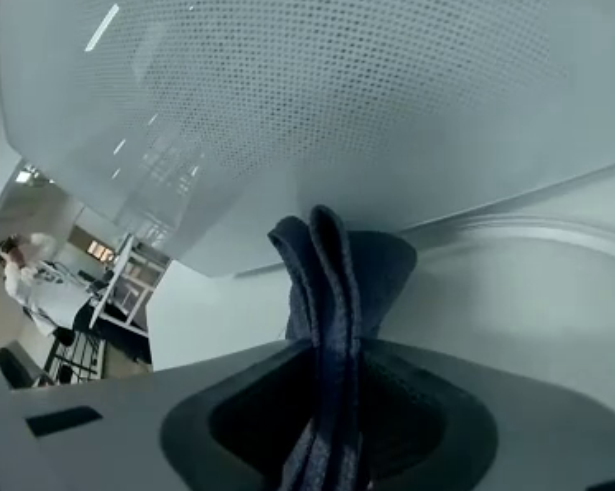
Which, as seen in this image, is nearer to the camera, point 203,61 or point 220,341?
point 203,61

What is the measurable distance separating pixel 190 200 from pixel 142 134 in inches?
1.97

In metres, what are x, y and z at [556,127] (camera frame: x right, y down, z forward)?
(0.091, -0.042, 0.059)

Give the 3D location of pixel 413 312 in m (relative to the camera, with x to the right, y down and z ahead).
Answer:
(0.056, 0.037, 0.126)

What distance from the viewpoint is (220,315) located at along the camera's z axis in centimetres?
26.8

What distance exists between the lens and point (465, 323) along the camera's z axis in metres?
0.104

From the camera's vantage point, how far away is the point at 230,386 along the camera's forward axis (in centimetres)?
7.1

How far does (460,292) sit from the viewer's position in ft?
0.366

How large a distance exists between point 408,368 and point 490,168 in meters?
0.086

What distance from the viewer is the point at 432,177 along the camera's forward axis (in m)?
0.096

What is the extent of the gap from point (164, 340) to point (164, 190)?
1.020 feet

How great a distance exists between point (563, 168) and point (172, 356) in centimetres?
42.7

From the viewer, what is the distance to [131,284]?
1.706 m

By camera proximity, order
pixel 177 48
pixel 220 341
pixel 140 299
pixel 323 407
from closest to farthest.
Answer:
pixel 177 48, pixel 323 407, pixel 220 341, pixel 140 299

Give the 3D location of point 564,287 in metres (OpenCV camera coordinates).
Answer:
(0.111, 0.022, 0.076)

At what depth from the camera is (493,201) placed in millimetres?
100

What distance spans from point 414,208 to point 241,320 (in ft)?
0.629

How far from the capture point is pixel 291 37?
2.40 inches

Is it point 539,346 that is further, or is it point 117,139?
point 117,139

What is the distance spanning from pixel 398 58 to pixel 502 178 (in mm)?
71

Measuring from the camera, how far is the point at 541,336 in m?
0.077

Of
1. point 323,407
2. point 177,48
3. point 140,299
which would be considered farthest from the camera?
point 140,299
